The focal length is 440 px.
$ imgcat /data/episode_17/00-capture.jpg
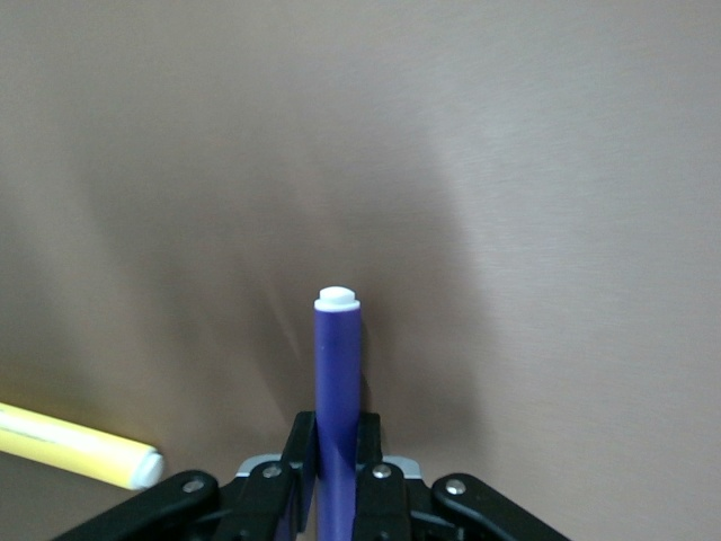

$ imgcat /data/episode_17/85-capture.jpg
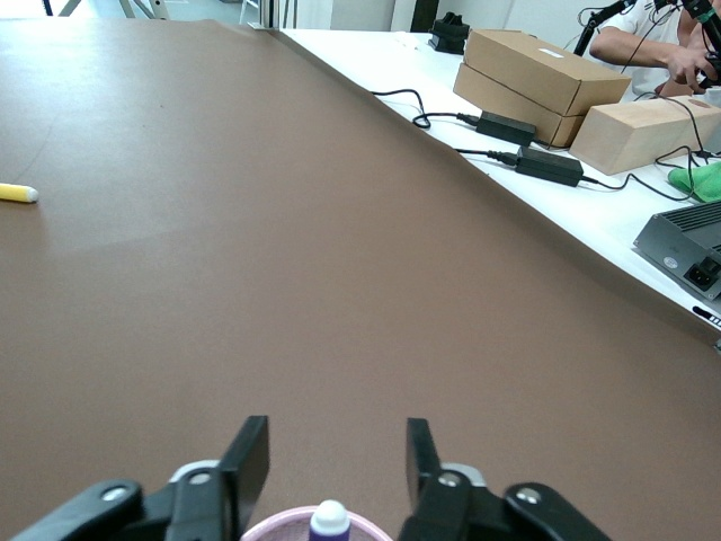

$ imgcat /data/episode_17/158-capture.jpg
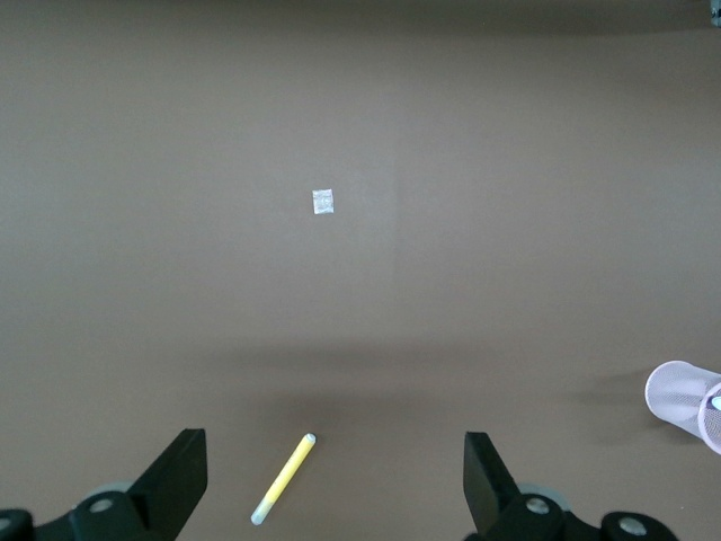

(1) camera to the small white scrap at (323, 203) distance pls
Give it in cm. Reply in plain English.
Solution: Around 54.7 centimeters.
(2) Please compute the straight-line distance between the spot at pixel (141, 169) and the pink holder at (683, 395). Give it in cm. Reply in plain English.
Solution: roughly 72.3 centimeters
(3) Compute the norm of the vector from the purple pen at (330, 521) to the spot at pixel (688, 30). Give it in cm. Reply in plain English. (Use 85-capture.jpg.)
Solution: Estimated: 151.0 centimeters.
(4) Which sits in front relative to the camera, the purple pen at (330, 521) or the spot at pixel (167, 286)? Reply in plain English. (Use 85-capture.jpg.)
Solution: The closer one is the purple pen at (330, 521).
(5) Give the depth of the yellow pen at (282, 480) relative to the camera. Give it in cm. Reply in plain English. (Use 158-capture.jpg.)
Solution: Roughly 54.9 centimeters from the viewpoint.
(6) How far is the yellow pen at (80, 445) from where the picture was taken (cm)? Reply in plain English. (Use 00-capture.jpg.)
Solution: Approximately 16.5 centimeters.
